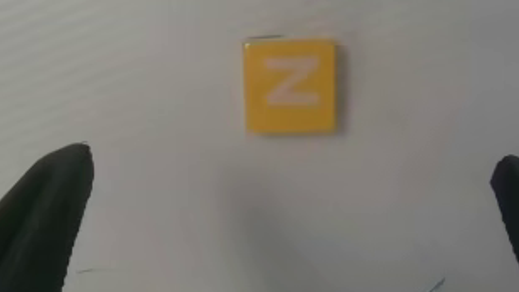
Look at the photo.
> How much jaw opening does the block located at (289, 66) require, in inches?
1.2 inches
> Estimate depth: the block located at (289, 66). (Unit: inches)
About 6.9 inches.
